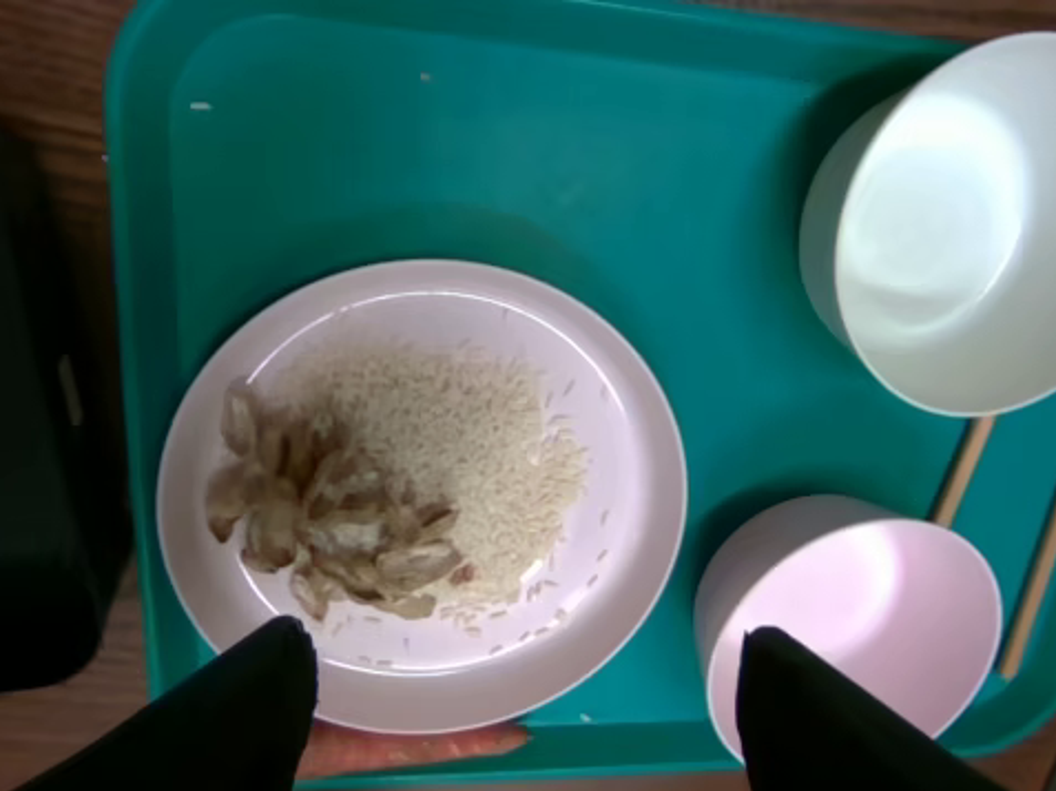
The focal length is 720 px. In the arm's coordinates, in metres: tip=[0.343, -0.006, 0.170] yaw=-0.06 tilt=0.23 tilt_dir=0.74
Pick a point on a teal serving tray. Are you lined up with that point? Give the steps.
Teal serving tray: at (578, 142)
Spot straight below the gripper: (452, 363)
Error right in the picture ≈ 0.045 m
Error up in the picture ≈ 0.073 m
Picture right, in the arm's axes = (cos(yaw), sin(yaw)) = (cos(-0.06), sin(-0.06)) = (0.998, -0.060)
Picture up, in the arm's axes = (-sin(yaw), cos(yaw)) = (0.060, 0.998)
Move = error right × picture right + error up × picture up = 0.045 × (0.998, -0.060) + 0.073 × (0.060, 0.998) = (0.049, 0.070) m
New position = tip + move = (0.343, -0.006) + (0.049, 0.070) = (0.392, 0.064) m
Distance to move = √(0.049² + 0.070²) = 0.085 m
Lined up (within 0.02 m)? 0.085 ≥ 0.02, so no
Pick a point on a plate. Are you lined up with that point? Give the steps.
Plate: at (421, 676)
Spot straight below the gripper: (452, 363)
Error right in the picture ≈ -0.015 m
Error up in the picture ≈ -0.133 m
Picture right, in the arm's axes = (cos(yaw), sin(yaw)) = (cos(-0.06), sin(-0.06)) = (0.998, -0.060)
Picture up, in the arm's axes = (-sin(yaw), cos(yaw)) = (0.060, 0.998)
Move = error right × picture right + error up × picture up = -0.015 × (0.998, -0.060) + (-0.133) × (0.060, 0.998) = (-0.023, -0.132) m
New position = tip + move = (0.343, -0.006) + (-0.023, -0.132) = (0.320, -0.138) m
Distance to move = √((-0.023)² + (-0.132)²) = 0.134 m
Lined up (within 0.02 m)? 0.134 ≥ 0.02, so no
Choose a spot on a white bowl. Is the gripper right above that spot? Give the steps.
White bowl: at (992, 207)
Spot straight below the gripper: (452, 363)
Error right in the picture ≈ 0.203 m
Error up in the picture ≈ 0.053 m
Picture right, in the arm's axes = (cos(yaw), sin(yaw)) = (cos(-0.06), sin(-0.06)) = (0.998, -0.060)
Picture up, in the arm's axes = (-sin(yaw), cos(yaw)) = (0.060, 0.998)
Move = error right × picture right + error up × picture up = 0.203 × (0.998, -0.060) + 0.053 × (0.060, 0.998) = (0.206, 0.041) m
New position = tip + move = (0.343, -0.006) + (0.206, 0.041) = (0.549, 0.035) m
Distance to move = √(0.206² + 0.041²) = 0.210 m
Lined up (within 0.02 m)? 0.210 ≥ 0.02, so no
